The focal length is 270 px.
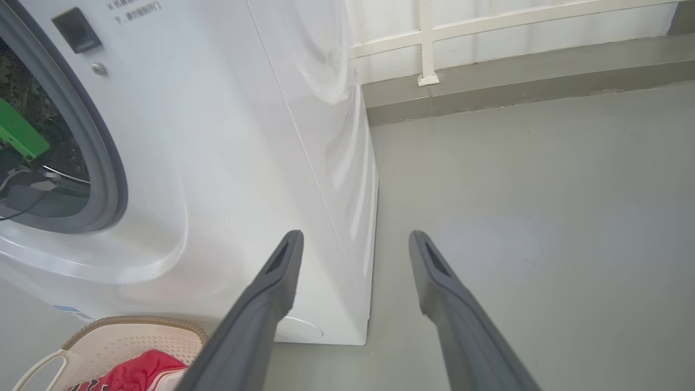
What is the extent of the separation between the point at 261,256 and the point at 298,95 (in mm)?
144

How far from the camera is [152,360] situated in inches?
15.55

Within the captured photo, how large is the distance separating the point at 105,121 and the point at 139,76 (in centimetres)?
7.8

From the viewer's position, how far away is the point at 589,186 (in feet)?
1.645

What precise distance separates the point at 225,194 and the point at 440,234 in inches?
16.82

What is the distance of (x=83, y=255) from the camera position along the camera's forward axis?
1.078 ft

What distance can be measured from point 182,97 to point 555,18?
98.1 cm

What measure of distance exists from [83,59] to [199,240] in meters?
0.151

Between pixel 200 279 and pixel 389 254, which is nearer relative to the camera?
pixel 200 279

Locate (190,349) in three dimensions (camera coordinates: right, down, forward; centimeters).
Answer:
(-22.1, 21.8, 36.6)

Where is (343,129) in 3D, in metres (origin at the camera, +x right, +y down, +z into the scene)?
(-0.004, -0.088, 0.354)

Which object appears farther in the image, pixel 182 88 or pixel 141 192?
pixel 141 192

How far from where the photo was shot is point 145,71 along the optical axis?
0.136 meters

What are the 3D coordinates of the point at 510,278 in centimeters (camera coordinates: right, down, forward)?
(25.8, 13.2, 41.5)

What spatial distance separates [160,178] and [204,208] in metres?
0.049

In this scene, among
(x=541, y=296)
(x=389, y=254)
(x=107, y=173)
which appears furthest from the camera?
(x=389, y=254)

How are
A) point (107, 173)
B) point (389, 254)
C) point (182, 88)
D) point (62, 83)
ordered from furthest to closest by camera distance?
point (389, 254) > point (107, 173) > point (62, 83) > point (182, 88)

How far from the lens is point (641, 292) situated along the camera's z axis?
1.127 feet

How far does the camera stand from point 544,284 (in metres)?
0.394

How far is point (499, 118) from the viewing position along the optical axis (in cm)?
74.2

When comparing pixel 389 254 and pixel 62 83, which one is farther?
pixel 389 254

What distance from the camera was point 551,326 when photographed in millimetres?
350

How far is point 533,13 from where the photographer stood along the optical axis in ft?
2.321
